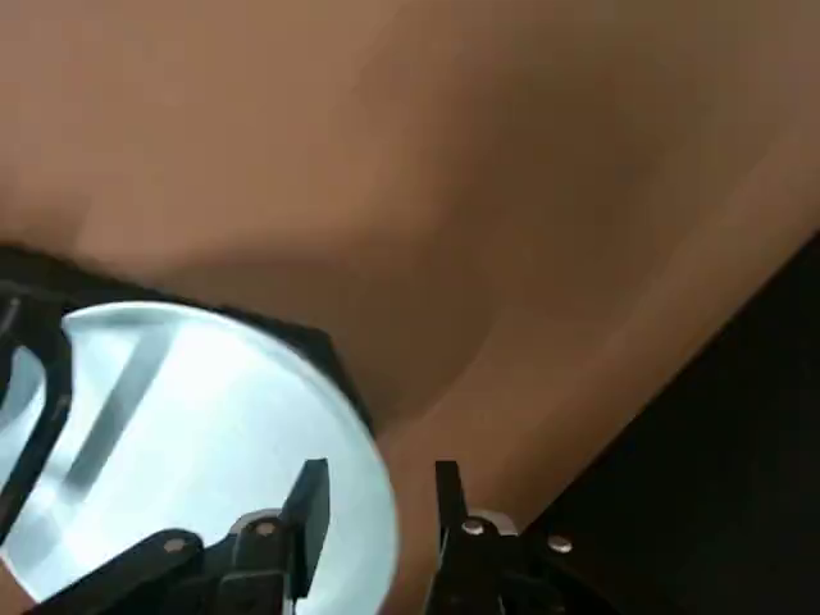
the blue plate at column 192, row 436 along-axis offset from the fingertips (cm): 8.2
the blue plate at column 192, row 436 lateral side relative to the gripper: left
